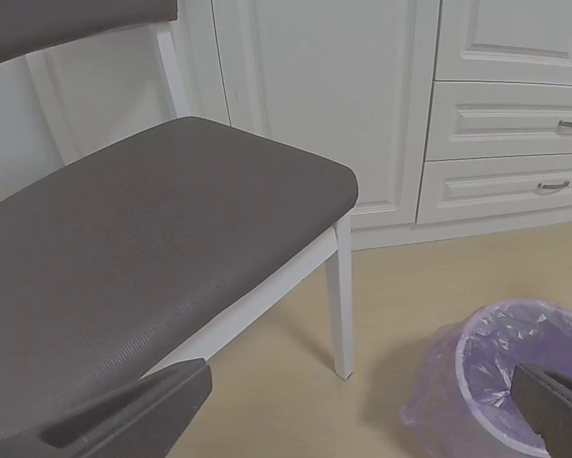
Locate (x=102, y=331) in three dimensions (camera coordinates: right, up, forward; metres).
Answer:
(-0.131, -0.072, 0.224)

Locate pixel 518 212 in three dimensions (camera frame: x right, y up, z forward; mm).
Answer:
(644, 38, 784)

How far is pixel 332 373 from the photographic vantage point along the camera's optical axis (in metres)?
0.621

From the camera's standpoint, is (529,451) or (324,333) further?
(324,333)

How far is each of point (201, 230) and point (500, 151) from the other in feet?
2.269

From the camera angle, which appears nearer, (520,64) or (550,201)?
(520,64)

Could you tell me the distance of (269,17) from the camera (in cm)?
51.0

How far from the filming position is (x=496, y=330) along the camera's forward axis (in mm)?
382

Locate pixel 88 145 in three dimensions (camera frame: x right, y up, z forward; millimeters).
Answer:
(-420, 165, 658)

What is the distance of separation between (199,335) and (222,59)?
482 millimetres

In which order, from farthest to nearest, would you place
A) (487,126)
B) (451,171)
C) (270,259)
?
(451,171) → (487,126) → (270,259)

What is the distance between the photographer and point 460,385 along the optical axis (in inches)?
13.10

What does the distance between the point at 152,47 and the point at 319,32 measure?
0.295m

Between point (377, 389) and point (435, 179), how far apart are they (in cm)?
47.3

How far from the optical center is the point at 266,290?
317 millimetres

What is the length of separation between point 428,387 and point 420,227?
49.8 cm

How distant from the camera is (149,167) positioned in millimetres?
403

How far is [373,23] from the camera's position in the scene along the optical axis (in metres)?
0.505

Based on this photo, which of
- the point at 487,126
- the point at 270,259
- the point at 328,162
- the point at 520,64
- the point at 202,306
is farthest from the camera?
the point at 487,126

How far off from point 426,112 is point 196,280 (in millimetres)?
566

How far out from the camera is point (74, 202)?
0.364 metres

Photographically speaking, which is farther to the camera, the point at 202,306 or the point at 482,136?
the point at 482,136

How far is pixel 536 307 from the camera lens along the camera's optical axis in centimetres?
37.4
